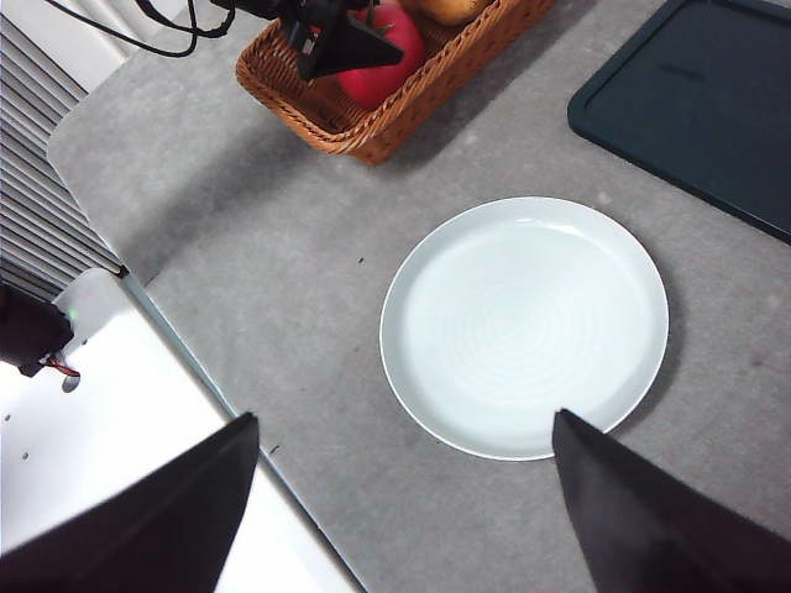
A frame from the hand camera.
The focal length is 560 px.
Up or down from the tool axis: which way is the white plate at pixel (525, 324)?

Go down.

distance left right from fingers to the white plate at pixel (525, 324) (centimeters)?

Close to 8.1 cm to the right.

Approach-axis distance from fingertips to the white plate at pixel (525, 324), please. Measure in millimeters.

Approximately 240 mm.

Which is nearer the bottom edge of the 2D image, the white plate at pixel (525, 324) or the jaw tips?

The jaw tips are closer to the bottom edge than the white plate at pixel (525, 324).

